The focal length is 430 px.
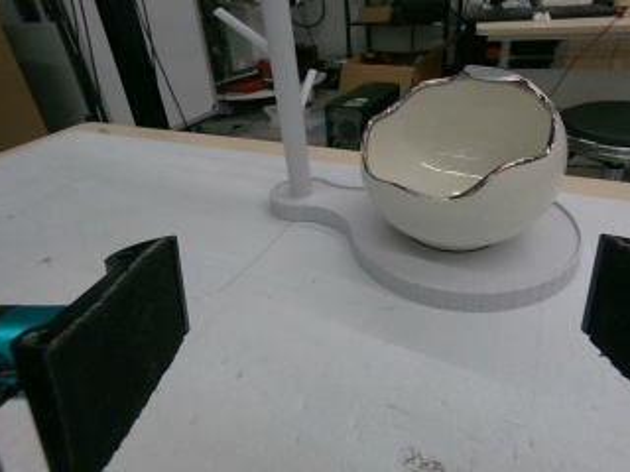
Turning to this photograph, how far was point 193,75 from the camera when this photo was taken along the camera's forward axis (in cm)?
261.4

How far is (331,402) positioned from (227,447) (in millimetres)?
54

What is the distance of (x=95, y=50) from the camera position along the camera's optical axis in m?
1.736

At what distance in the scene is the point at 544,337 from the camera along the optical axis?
0.779ft

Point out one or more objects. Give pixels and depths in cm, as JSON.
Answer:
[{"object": "bowl", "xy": [463, 168], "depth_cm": 31.9}]

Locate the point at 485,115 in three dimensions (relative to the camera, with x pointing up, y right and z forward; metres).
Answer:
(0.086, 0.120, 0.295)

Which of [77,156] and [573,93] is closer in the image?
[77,156]

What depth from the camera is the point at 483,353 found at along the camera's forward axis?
0.767 feet

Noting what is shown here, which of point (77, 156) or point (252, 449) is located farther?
point (77, 156)

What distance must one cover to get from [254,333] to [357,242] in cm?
9.8

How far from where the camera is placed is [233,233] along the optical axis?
368 millimetres

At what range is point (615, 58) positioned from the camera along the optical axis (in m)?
1.575

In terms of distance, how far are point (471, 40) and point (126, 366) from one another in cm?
284.3

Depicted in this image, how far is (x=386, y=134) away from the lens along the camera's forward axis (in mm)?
311

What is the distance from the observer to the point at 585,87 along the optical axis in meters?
1.553

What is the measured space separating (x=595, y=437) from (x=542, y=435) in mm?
23

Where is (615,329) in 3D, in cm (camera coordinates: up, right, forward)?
(-1.7, 5.5, 7.5)

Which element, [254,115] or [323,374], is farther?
[254,115]
